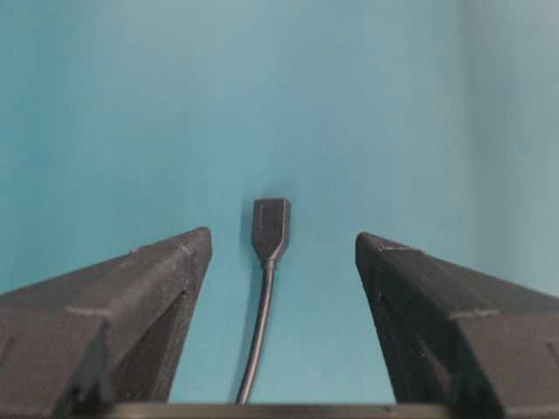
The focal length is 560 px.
(1) I need to know which is nearer the camera, pixel (526, 259) or pixel (36, 23).
Solution: Pixel (526, 259)
(2) What is the depth value of pixel (330, 140)?
Solution: 26.5 cm
(3) Measure pixel (330, 140) to pixel (526, 259), straight line.
Solution: 10.4 cm
(4) Pixel (192, 391) is less than 20 cm from camera, true? Reply YES or NO.
Solution: NO
